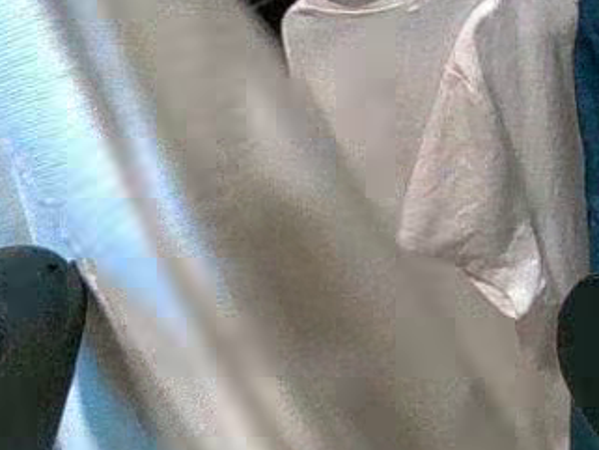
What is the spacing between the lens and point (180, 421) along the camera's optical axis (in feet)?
0.332

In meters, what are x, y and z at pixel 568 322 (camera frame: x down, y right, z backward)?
(0.013, 0.036, -0.104)

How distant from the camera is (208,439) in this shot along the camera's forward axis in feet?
0.334

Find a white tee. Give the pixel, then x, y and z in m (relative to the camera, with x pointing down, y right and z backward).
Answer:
[433, 135], at (-0.066, 0.098, -0.561)

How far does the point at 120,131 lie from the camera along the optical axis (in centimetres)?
9.7

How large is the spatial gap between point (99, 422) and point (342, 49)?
1.954ft

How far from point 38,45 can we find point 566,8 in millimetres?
444

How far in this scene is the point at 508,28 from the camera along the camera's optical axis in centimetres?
50.5

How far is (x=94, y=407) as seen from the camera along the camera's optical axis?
0.101m

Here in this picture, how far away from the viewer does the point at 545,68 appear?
0.489 metres

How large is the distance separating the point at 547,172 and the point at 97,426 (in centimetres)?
47.4

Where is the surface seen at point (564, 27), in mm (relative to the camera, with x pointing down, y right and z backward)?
(-124, 165, -477)

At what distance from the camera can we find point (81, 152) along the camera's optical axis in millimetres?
96

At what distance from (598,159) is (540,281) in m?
0.128

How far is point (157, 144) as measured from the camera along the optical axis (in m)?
0.100
